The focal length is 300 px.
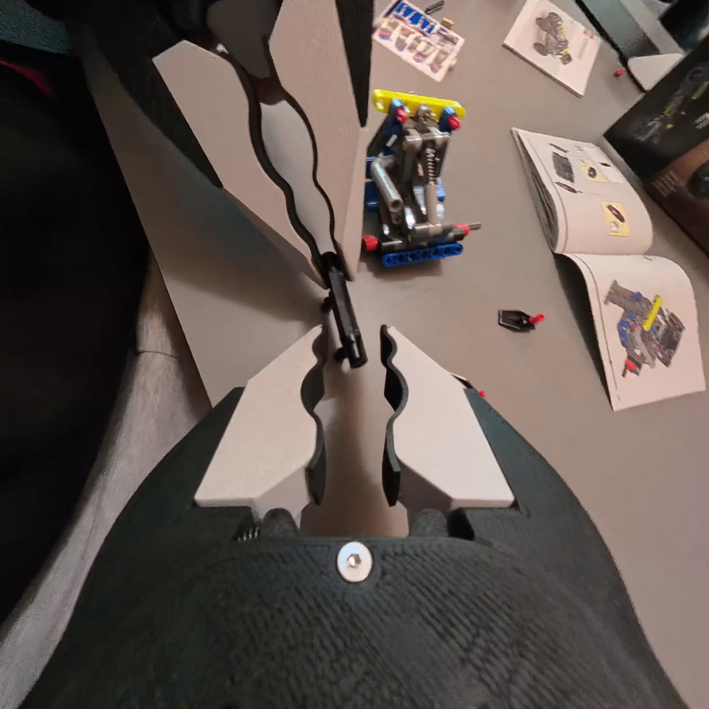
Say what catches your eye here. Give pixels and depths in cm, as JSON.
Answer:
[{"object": "beam", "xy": [344, 318], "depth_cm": 14.0}, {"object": "dark box", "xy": [675, 126], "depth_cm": 27.0}, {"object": "open instruction booklet", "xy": [598, 237], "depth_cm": 25.2}, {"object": "part-built model", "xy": [414, 184], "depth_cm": 17.9}]

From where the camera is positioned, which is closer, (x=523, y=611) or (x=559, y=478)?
(x=523, y=611)

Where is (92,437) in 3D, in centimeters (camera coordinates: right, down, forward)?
(-13.3, 4.2, 15.1)

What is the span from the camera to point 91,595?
0.049m

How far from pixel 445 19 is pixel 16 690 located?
22.97 inches

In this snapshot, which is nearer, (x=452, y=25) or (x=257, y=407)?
(x=257, y=407)

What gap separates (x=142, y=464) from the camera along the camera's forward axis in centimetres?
17.0

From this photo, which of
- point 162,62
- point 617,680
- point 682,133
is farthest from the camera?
point 682,133

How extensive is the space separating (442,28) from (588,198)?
0.755 feet

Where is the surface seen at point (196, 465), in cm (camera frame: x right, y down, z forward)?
(-3.7, 2.6, 6.9)

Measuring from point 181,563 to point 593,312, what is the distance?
0.278 meters

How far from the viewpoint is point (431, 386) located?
0.094 m

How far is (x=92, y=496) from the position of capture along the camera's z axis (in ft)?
0.536

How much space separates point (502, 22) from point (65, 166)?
1.500 feet

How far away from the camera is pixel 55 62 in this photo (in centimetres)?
22.8

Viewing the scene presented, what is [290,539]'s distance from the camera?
0.172 ft

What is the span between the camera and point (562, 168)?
10.50 inches

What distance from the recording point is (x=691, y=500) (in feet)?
0.686
